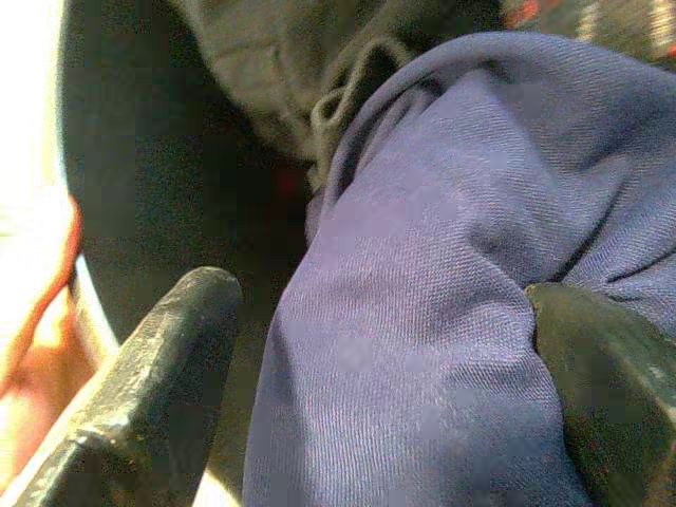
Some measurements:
<question>Give me the depth of the spot at pixel (549,450). A rough figure will do.</question>
<answer>~3 inches</answer>
<question>If I'm looking through this camera, how far away is the navy blue garment seen at (455,275)? A rough figure will do.</question>
<answer>~4 inches</answer>
<question>the camera and the spot at pixel (612,351) less than 4.5 inches apart?</question>
<answer>yes</answer>
